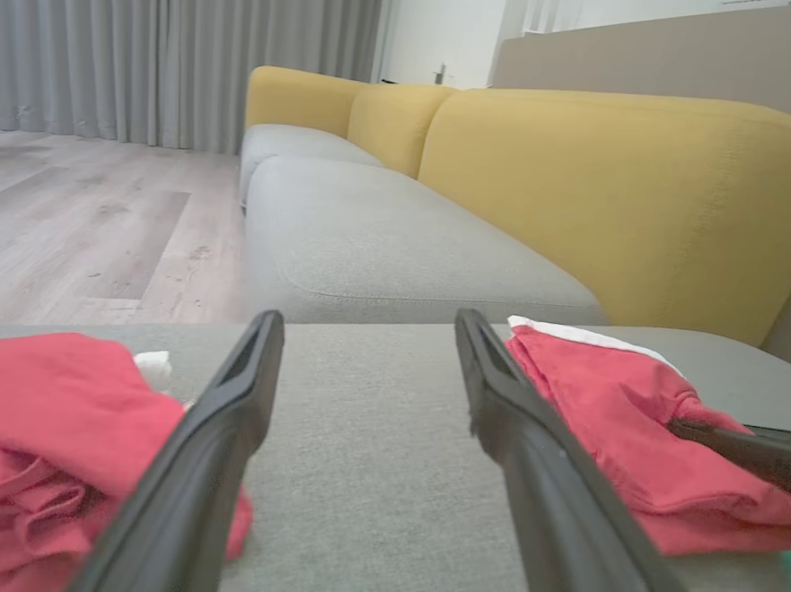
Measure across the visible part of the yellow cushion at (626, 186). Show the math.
Physical size ≈ 41.3 cm
Edges: (608, 315), (640, 96)
Size in the image = sqrt((640 - 608)^2 + (315 - 96)^2) = 221 px
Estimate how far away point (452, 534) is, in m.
0.212
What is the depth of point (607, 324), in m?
0.753
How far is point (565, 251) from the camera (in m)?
0.879
